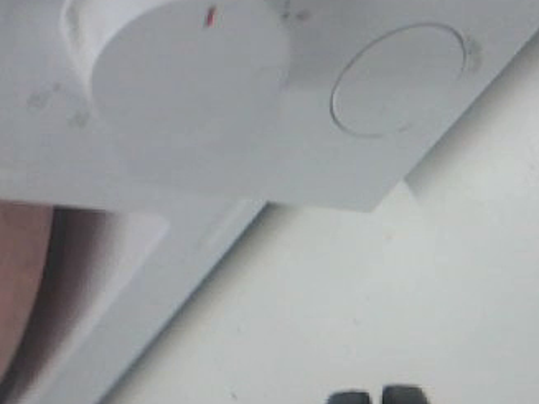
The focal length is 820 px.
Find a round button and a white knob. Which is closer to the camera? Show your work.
Round button: at (396, 81), depth ≈ 18.1 cm
White knob: at (177, 33), depth ≈ 13.0 cm
Depths: 13.0 < 18.1
Closer to the camera: white knob
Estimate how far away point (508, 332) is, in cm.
21.2
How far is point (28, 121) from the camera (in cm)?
15.5
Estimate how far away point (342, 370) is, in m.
0.250
